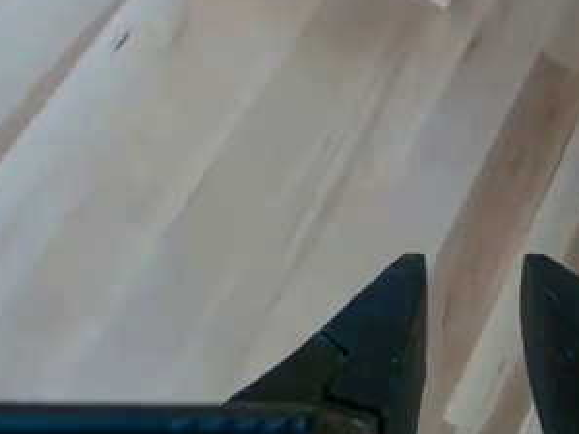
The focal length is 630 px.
The spot at (10, 192) sits 35.1 cm from the camera.
The range from the camera to the spot at (454, 332) is 35.0 cm.
The Euclidean distance from the spot at (252, 194) to the spot at (361, 132) measures 7.1 cm.
As the crow flies, the spot at (454, 332) to the spot at (279, 84) is 17.3 cm.
